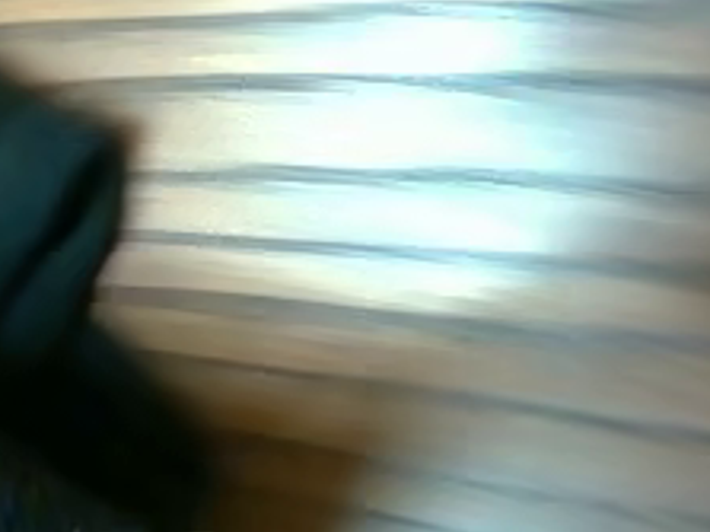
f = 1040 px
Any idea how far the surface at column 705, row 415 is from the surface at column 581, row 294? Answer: approximately 2cm
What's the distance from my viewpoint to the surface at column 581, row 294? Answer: approximately 13cm
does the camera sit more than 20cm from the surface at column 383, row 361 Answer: nope
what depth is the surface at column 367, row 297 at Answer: approximately 14cm
